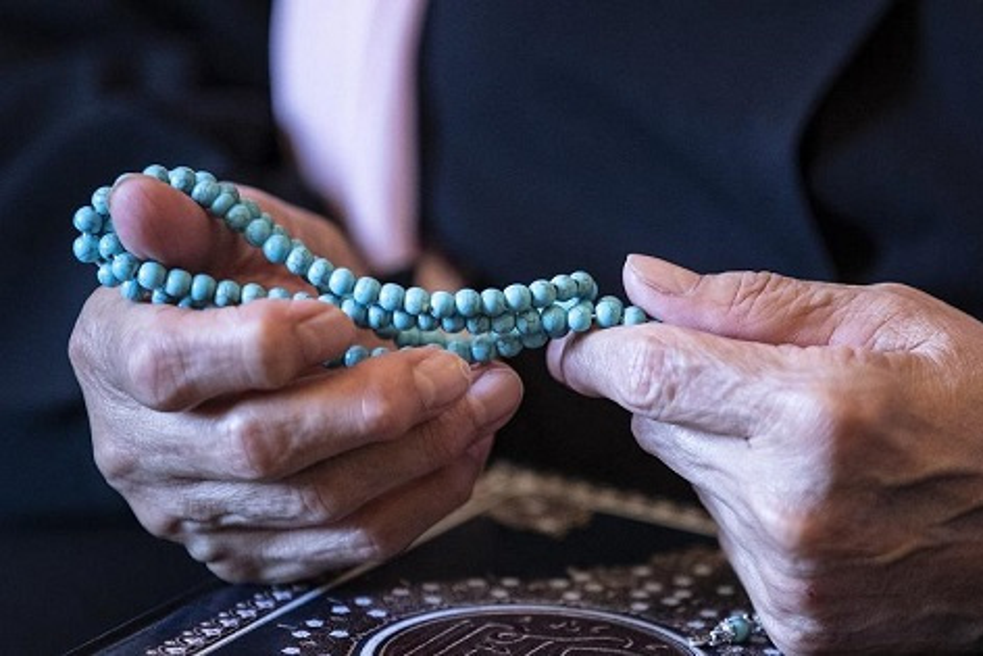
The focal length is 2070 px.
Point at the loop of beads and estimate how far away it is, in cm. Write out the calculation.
Position in the image: (344, 286)
Opposite edges: (73, 223), (644, 319)
Size in the image = sqrt((644 - 73)**2 + (319 - 223)**2) = 579 px
Real size ~ 14.0 cm
Distance = focal length * real size / size in the image = 2070 * 14.0 / 579 = 50.1 cm
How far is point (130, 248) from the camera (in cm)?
49.3
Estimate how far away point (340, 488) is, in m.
0.508
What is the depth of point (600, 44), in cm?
61.0
